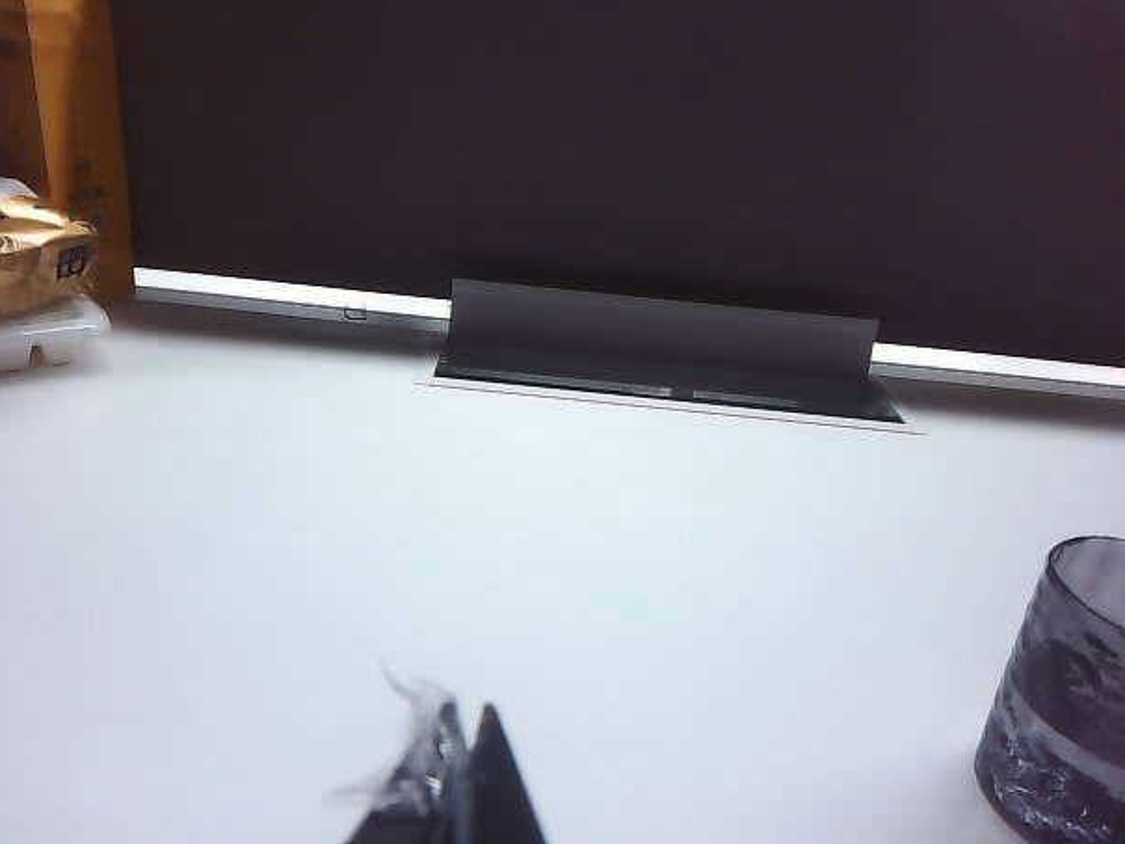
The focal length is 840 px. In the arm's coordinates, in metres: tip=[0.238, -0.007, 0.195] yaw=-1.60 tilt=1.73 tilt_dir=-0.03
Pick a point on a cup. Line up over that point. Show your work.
Cup: at (1062, 696)
Going straight down, the gripper lands: below the image
Error right in the image: about 0.195 m
Error up in the image: about 0.166 m
Image right, in the arm's axes = (cos(yaw), sin(yaw)) = (cos(-1.60), sin(-1.60)) = (-0.029, -1.000)
Image up, in the arm's axes = (-sin(yaw), cos(yaw)) = (1.000, -0.029)
Move = error right * image right + error up * image up = 0.195 * (-0.029, -1.000) + 0.166 * (1.000, -0.029) = (0.160, -0.200) m
Goal = tip + move = (0.238, -0.007) + (0.160, -0.200) = (0.398, -0.207) m
Length of the move = sqrt(0.160^2 + (-0.200)^2) = 0.256 m
Lined up to begin with (within 0.02 m)? 0.256 >= 0.02, so no
